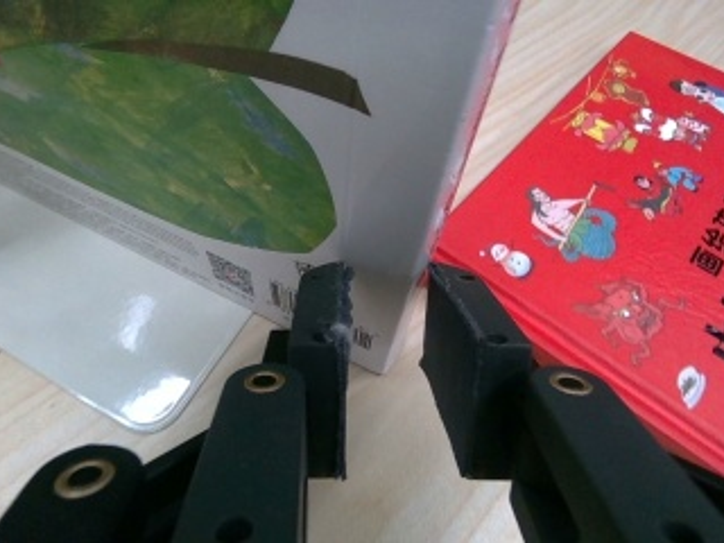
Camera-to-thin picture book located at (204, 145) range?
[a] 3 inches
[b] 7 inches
a
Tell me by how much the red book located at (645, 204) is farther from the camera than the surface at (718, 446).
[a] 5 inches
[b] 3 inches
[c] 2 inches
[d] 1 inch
c
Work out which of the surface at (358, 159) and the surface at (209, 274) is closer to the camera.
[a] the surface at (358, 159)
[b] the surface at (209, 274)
a
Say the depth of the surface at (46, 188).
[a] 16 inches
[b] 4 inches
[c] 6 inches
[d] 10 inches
c
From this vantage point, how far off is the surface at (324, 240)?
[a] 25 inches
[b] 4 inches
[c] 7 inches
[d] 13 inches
b
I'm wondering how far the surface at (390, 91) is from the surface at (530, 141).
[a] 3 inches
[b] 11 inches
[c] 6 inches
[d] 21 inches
c
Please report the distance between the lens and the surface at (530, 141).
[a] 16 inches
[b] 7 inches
b
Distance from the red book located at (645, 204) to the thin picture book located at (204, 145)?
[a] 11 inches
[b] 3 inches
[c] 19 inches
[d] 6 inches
d
